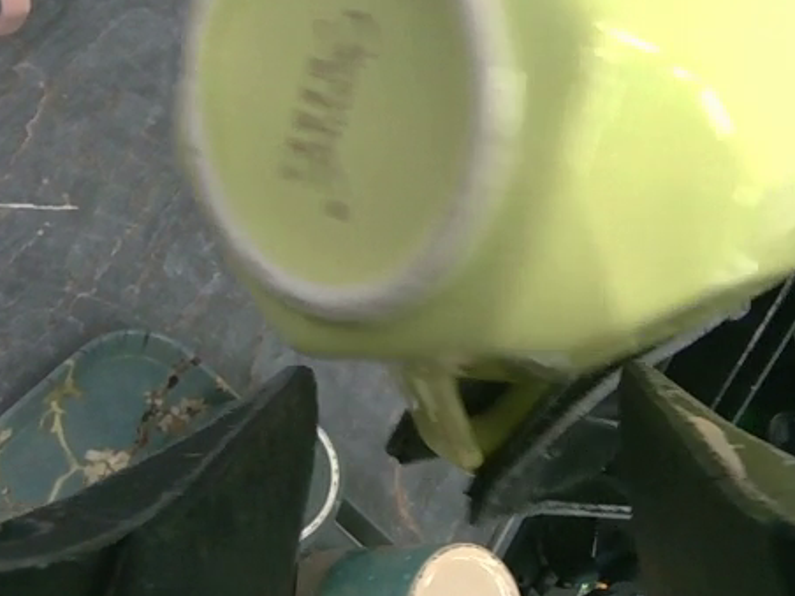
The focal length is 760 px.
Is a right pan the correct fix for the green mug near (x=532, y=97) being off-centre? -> Yes.
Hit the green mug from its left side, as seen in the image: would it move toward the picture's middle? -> No.
